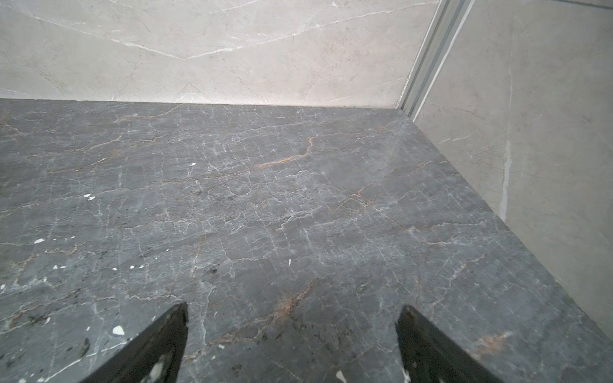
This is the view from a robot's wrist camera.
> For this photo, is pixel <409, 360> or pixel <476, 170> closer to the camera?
Pixel <409, 360>.
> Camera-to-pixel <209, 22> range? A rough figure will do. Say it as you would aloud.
Thirty-four centimetres.
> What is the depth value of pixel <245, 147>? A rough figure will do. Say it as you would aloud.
Thirty-one centimetres.
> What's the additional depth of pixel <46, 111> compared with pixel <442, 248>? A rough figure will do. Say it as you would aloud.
Eleven centimetres.
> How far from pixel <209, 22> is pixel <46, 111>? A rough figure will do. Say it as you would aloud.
Twenty-eight centimetres.
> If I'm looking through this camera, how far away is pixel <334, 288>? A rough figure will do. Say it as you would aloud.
Nineteen centimetres.
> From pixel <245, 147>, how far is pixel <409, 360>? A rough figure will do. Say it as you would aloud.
Twenty-eight centimetres.
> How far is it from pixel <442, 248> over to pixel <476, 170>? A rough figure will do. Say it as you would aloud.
Eighteen centimetres.
